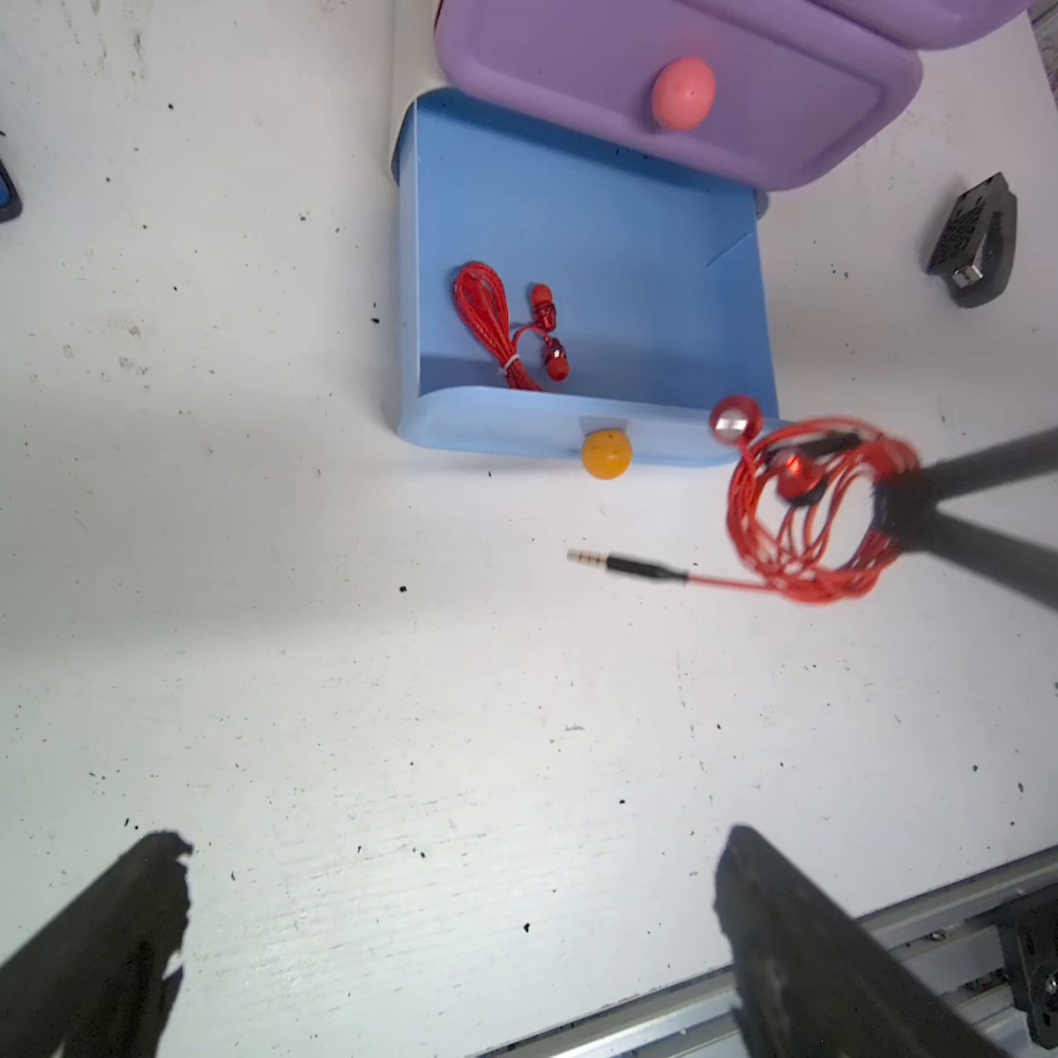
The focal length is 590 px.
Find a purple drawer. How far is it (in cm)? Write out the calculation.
Location: (566, 60)
Endpoints: (474, 95), (913, 95)
Apparent size = 913 - 474 = 439 px
Real size ≈ 18.1 cm
Distance from the camera = focal length · real size / apparent size = 590 · 18.1 / 439 = 24.3 cm
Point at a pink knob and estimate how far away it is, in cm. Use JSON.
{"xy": [684, 93], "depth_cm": 23.3}
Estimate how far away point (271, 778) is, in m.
0.25
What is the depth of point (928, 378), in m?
0.44
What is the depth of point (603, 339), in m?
0.34
